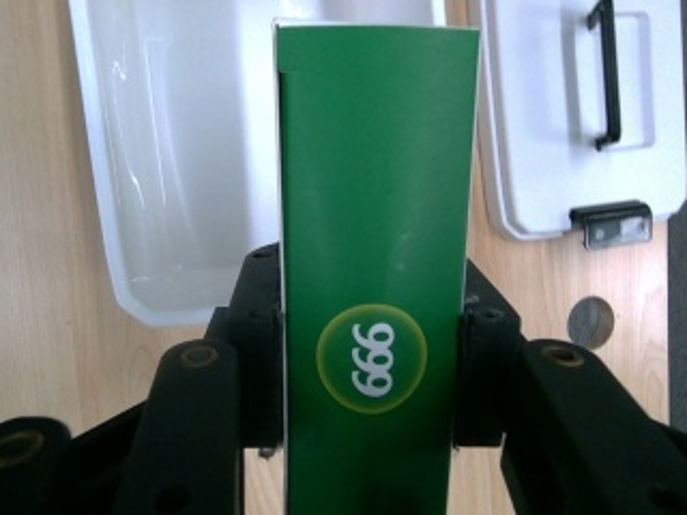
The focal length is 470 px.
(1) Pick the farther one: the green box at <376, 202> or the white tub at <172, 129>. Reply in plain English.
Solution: The white tub is further away.
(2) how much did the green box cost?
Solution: can't tell from the photo
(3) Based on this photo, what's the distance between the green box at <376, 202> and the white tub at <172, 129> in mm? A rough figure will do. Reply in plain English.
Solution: roughly 297 mm
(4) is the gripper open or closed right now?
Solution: closed on a green box
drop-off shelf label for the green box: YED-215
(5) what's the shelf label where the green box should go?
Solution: the green box should go to shelf label YED-215.
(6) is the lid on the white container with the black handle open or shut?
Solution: the lid looks shut.
